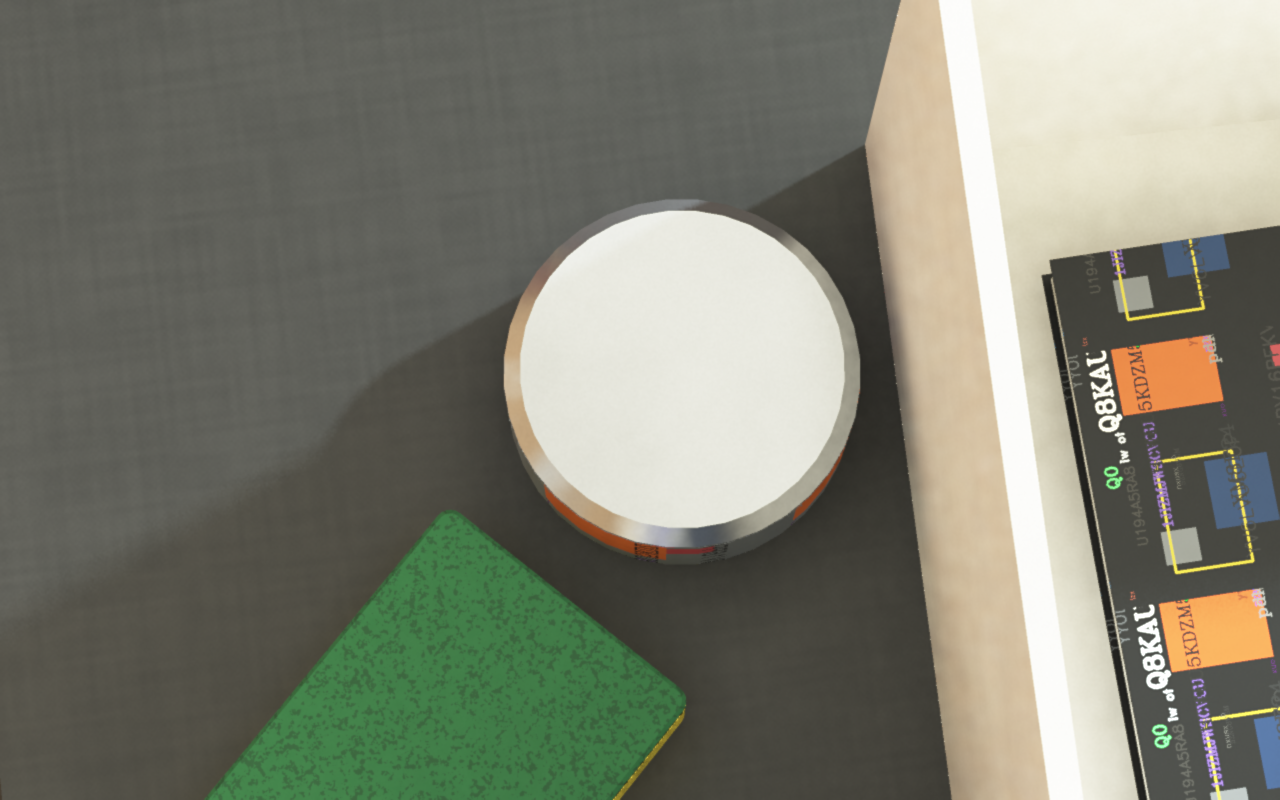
Query: How far is the surface at (640, 597) located from the can at (681, 381)? Round it.
Result: 6cm.
Query: Give me the depth of the surface at (554, 682). Round it.
Result: 73cm.
Query: Need the farther of the surface at (936, 293) and the surface at (719, 55) from the camera.
Result: The surface at (719, 55).
